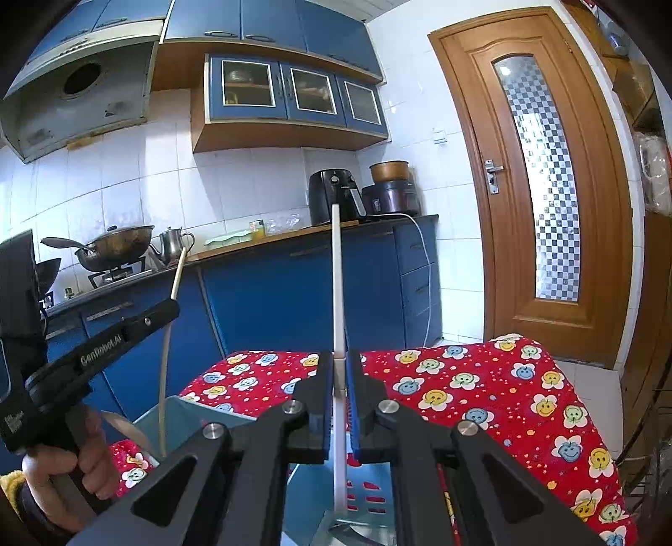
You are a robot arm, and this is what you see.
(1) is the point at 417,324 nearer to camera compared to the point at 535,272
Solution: No.
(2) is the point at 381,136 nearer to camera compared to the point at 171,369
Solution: No.
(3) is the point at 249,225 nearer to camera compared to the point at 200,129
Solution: No.
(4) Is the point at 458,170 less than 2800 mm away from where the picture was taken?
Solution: Yes.
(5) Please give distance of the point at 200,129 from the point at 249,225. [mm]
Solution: 526 mm.
